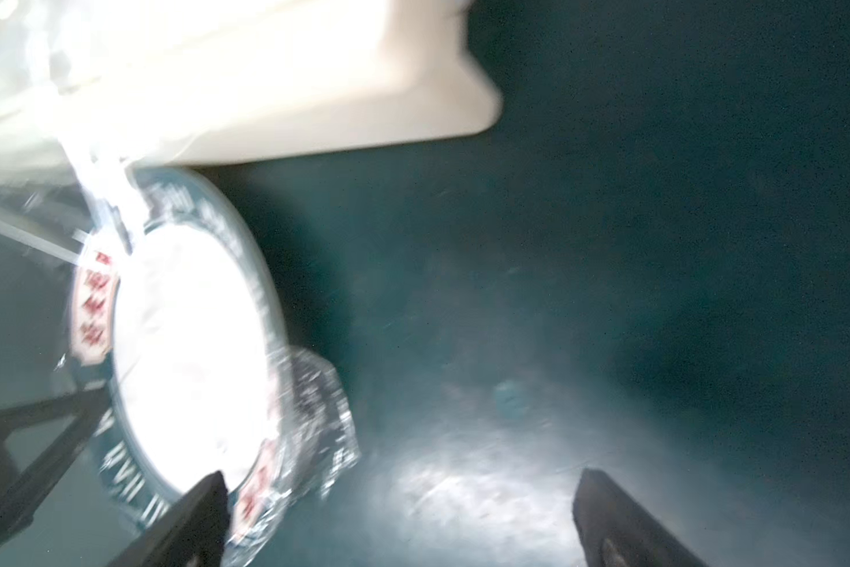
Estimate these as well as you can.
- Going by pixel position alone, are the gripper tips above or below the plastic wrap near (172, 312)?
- below
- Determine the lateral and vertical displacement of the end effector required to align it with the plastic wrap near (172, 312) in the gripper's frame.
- 5.2 inches to the left, 1.1 inches down
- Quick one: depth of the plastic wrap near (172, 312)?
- 9.0 inches
